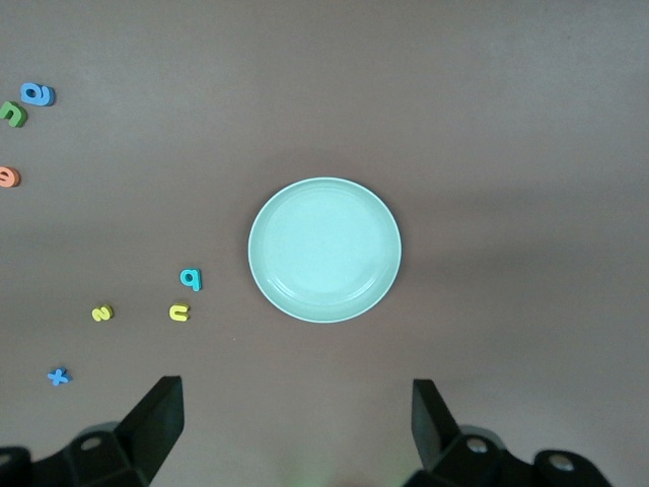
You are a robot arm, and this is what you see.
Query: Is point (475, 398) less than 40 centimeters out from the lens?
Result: Nope
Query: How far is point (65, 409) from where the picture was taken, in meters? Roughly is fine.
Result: 0.60
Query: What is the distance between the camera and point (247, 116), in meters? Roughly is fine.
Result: 0.48
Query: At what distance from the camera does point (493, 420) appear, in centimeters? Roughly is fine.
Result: 61
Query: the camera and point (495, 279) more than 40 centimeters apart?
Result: Yep
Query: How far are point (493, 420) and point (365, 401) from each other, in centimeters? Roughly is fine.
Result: 21
